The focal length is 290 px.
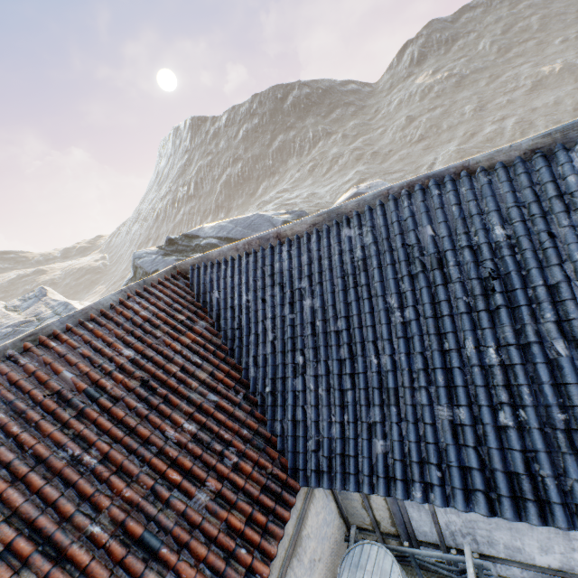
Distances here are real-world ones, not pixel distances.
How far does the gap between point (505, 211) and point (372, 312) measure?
6.52 feet

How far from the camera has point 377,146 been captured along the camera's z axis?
61406mm

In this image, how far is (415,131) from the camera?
57.1 metres

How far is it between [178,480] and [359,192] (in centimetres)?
2498

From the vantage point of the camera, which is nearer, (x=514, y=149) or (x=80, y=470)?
(x=80, y=470)

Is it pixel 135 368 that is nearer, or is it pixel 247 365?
pixel 135 368

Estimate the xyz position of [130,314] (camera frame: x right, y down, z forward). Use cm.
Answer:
(-278, 45, 507)

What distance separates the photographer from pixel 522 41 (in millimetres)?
66062

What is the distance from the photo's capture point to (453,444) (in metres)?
3.11

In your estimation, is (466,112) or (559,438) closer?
(559,438)

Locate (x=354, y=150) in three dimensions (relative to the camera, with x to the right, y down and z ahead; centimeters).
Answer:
(1416, -2998, 6250)

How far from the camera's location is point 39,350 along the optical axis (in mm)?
4004

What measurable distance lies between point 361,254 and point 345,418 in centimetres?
229

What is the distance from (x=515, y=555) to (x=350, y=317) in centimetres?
408

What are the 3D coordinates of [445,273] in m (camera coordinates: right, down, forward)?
(1.98, -0.20, 3.64)

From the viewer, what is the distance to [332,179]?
57.9 metres

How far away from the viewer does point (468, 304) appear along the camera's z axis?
134 inches

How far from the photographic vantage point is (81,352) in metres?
4.21

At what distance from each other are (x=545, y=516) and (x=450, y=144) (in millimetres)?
57275

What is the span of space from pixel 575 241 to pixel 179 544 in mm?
5195

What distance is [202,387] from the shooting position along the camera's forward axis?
14.6ft

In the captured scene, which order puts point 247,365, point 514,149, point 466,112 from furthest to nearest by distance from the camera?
point 466,112
point 247,365
point 514,149

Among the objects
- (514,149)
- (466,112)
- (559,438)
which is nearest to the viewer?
(559,438)
